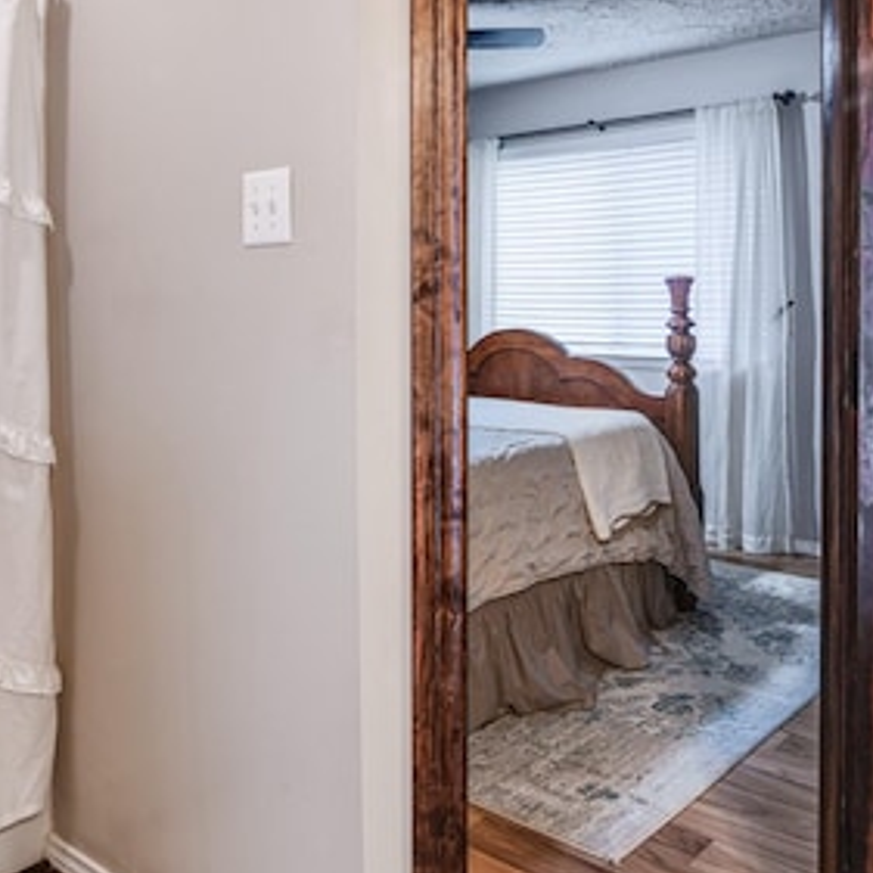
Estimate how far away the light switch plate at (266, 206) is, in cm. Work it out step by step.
Opposite edges: (265, 168), (267, 246)
Actual size: about 12.1 cm
Apparent size = sqrt((267 - 265)^2 + (246 - 168)^2) = 78 px
Focal length: about 930 px
Distance = focal length * actual size / apparent size = 930 * 12.1 / 78 = 144.3 cm
